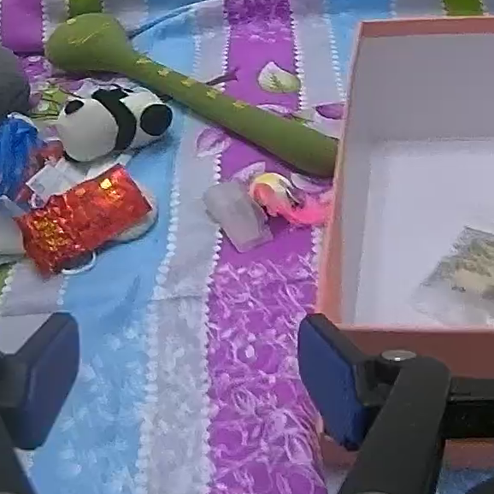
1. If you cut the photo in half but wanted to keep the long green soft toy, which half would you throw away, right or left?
Right
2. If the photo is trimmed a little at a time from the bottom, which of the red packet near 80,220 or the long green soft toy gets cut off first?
The red packet
